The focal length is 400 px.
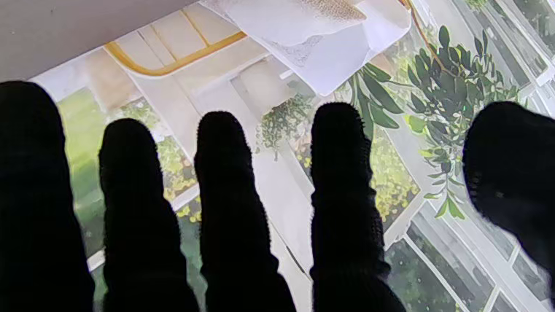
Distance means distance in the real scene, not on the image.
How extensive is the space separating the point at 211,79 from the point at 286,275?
0.275 metres

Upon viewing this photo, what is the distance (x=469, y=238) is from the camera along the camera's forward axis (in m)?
0.758

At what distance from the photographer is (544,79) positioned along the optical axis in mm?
1101

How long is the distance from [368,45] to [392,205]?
0.283m

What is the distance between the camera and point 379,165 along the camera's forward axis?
67.8 cm

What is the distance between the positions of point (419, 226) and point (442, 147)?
178 millimetres

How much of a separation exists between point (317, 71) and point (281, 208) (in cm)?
23.4

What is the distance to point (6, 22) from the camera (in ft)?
0.962

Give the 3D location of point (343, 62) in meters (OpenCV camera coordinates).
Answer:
(0.108, -0.159, 0.677)

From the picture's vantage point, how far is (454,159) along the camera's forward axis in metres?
0.805

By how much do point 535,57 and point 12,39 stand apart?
3.957ft

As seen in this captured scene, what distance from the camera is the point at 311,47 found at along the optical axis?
644mm

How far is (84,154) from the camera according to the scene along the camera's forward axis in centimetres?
43.4

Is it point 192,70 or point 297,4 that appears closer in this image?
point 192,70

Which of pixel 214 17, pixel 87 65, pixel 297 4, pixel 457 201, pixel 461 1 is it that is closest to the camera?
pixel 87 65

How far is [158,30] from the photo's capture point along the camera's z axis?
0.512 meters

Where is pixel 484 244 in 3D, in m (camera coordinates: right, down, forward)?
(0.367, 0.156, 0.778)

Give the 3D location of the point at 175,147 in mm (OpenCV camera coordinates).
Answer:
(-127, -11, 484)

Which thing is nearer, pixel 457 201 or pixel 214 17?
pixel 214 17

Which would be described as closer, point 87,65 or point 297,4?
point 87,65

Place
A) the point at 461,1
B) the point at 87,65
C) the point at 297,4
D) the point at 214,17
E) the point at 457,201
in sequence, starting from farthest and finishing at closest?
1. the point at 461,1
2. the point at 457,201
3. the point at 297,4
4. the point at 214,17
5. the point at 87,65

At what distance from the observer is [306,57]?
632 millimetres

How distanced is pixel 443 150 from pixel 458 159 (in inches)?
1.78
